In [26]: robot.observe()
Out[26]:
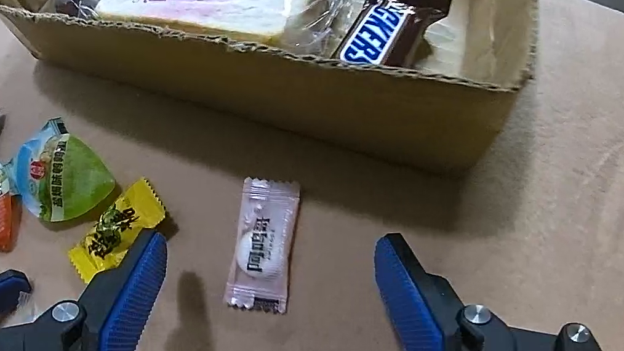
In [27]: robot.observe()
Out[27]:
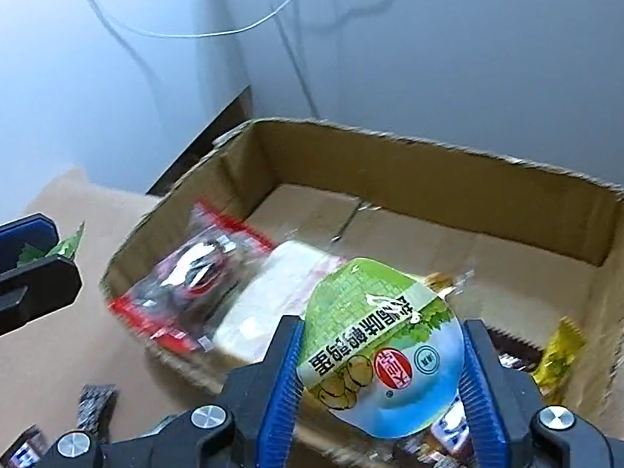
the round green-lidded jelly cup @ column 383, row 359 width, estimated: 0.044 m
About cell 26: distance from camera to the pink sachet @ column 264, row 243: 0.134 m
